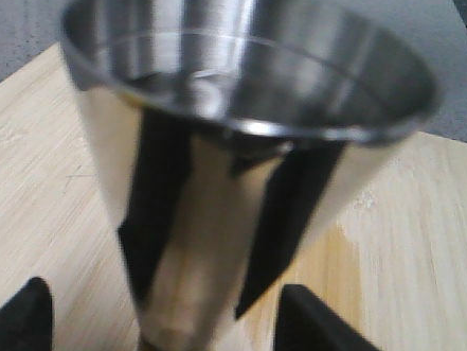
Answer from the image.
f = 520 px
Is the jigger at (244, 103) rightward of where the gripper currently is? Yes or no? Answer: Yes.
